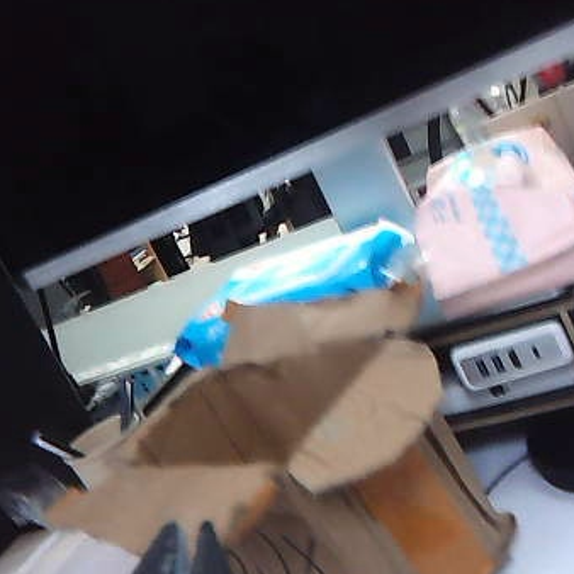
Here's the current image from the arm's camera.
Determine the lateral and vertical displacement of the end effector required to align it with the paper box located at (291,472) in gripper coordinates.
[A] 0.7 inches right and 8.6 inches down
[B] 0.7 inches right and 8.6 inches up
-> [A] 0.7 inches right and 8.6 inches down
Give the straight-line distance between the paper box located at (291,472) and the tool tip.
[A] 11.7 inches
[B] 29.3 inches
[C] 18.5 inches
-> [A] 11.7 inches
